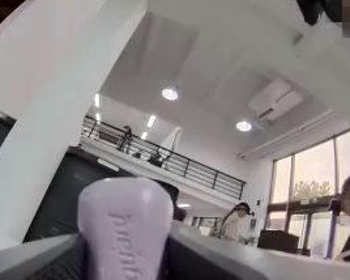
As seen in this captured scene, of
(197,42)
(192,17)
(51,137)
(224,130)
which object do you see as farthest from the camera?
(224,130)

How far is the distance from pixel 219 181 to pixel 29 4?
6.93 meters

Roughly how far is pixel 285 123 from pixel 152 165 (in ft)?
14.14

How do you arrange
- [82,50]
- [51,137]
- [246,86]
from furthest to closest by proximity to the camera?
[246,86]
[82,50]
[51,137]

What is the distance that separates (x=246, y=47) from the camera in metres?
1.66

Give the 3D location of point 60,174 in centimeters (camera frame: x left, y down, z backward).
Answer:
(60.7, 19.3, -92.7)

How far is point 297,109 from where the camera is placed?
5652mm

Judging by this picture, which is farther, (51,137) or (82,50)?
(82,50)

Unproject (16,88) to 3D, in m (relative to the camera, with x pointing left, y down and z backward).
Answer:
(1.100, -0.380, -1.067)

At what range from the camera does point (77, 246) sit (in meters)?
0.07

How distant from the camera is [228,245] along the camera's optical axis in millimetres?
78

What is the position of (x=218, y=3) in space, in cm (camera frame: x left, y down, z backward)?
(-40.9, -110.5, -146.2)

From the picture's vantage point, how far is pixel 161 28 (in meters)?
4.75

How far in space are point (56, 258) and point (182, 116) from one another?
270.13 inches

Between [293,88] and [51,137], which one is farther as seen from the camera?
[293,88]

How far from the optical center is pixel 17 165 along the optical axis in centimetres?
62.8

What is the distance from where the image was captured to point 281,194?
6.07 meters

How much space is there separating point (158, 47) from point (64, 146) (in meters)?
5.12

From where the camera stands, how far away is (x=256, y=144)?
6950 millimetres

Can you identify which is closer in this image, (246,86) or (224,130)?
(246,86)

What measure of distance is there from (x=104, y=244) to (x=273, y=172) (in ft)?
24.69

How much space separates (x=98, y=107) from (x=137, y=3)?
17.874ft

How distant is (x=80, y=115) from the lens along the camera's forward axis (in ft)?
3.19
